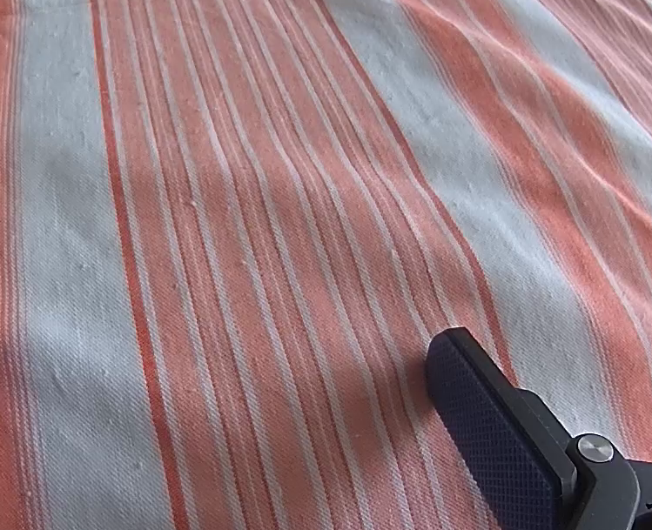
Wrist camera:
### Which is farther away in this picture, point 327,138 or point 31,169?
point 327,138

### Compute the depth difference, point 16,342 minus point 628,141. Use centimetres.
roughly -6.7 cm

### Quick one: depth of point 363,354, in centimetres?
roughly 11.7 cm

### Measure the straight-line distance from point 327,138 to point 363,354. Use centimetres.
roughly 6.0 cm

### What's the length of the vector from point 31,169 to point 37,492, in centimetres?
roughly 8.1 cm

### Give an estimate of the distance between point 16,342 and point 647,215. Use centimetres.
roughly 18.2 cm

